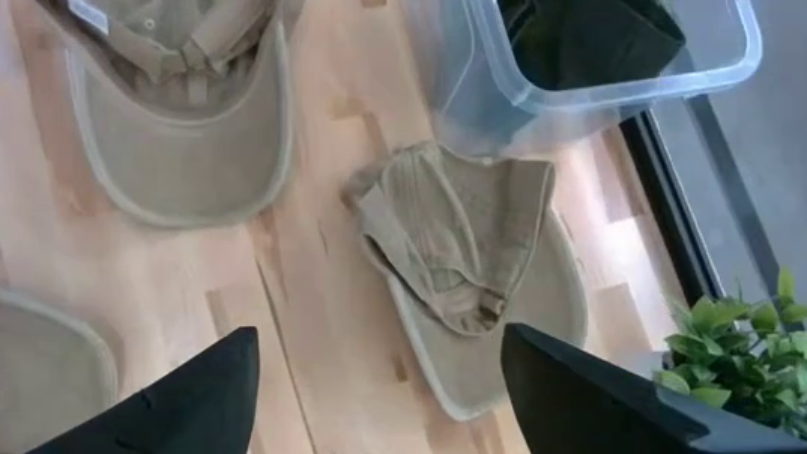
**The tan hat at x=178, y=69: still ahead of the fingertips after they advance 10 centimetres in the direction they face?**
Yes

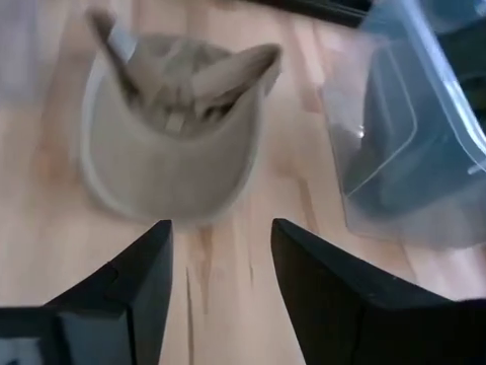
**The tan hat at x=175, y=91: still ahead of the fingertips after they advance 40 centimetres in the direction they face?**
No

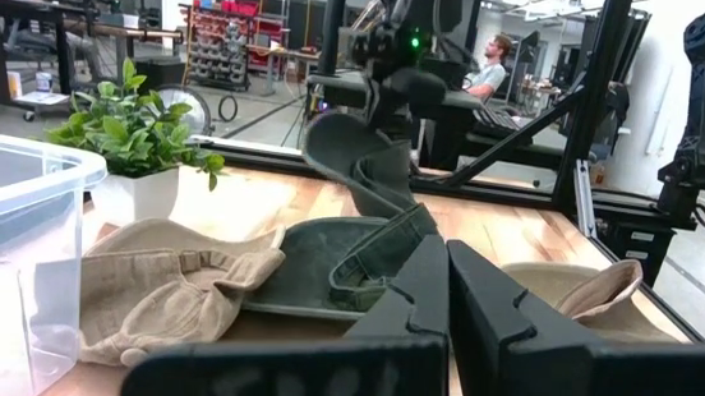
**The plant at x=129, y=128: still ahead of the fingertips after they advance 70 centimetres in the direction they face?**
No

